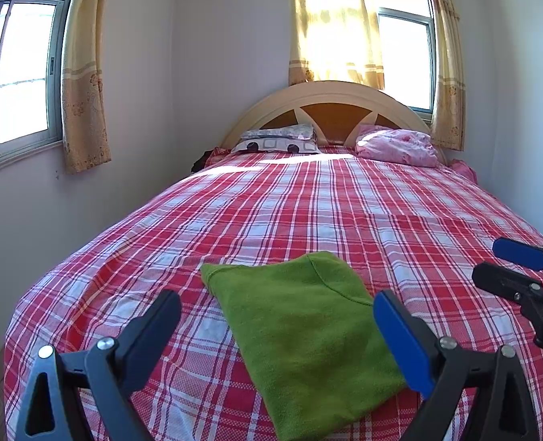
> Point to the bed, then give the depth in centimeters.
(322, 206), 71 cm
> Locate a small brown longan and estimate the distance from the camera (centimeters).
No small brown longan in this image
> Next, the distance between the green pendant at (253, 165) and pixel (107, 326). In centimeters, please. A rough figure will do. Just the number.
Not in the image
